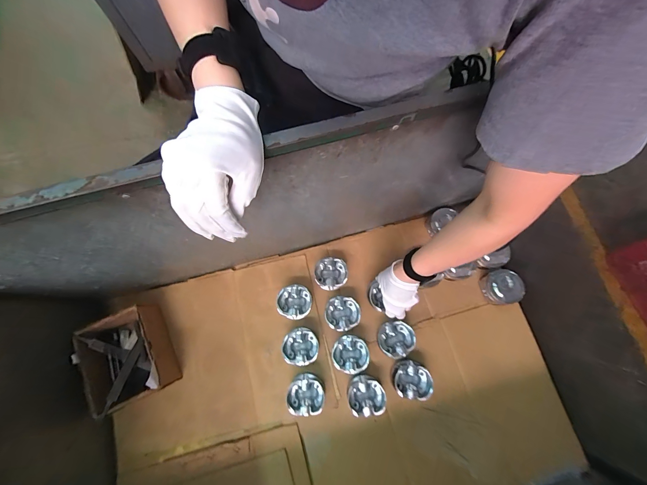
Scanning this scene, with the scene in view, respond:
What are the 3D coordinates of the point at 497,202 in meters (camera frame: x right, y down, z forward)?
(0.204, -0.046, 0.322)

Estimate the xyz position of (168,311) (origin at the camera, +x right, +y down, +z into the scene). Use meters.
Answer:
(-0.391, 0.175, 0.692)

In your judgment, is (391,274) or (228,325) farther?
(228,325)

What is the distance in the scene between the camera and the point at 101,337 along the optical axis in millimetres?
640

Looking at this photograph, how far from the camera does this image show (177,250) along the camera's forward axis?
0.520 m

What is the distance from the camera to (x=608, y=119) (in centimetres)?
17.7

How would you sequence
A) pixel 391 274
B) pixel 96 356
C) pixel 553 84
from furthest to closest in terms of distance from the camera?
pixel 96 356
pixel 391 274
pixel 553 84

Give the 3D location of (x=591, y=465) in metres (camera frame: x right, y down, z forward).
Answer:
(0.609, 0.509, 0.627)

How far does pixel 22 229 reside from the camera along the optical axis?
1.032 ft

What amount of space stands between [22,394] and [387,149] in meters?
0.742

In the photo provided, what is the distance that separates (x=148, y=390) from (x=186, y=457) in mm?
192

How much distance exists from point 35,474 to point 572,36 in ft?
2.904

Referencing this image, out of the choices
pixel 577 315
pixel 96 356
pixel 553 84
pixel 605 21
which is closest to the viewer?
pixel 605 21

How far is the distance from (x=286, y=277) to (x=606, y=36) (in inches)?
26.05

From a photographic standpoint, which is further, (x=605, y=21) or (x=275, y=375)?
(x=275, y=375)

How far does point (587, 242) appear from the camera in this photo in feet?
3.193

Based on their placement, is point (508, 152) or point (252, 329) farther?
point (252, 329)

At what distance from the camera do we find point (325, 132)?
311 mm

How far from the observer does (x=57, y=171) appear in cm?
108.6

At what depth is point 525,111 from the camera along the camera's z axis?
0.199 meters

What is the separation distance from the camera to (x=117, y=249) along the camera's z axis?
44.0 cm

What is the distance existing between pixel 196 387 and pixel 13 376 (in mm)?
317

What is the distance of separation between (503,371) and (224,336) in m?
0.689
